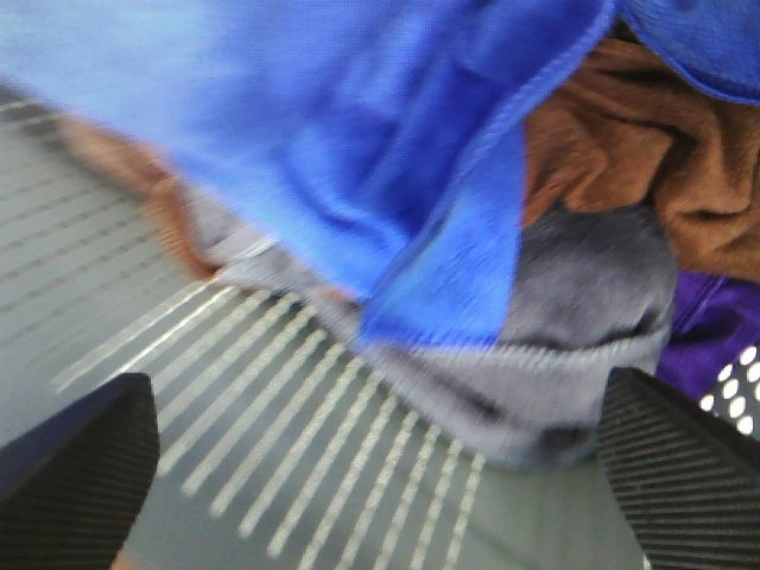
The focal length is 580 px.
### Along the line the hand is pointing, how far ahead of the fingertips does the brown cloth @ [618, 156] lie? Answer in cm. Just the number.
8.8

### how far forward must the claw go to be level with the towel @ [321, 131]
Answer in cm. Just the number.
9.5

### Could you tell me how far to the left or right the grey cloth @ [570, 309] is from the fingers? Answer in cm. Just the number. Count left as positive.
-6.5

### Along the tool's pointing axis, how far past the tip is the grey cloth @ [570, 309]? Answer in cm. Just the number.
7.3

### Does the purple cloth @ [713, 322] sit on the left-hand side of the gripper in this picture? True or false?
False.

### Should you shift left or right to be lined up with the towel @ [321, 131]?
left

